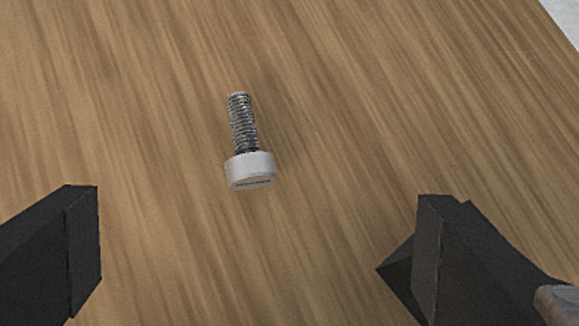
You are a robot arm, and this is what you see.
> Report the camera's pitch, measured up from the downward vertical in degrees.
Around 22°
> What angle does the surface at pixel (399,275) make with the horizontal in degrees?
Around 90°
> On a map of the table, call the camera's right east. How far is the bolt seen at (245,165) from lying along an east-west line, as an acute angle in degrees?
Around 78°
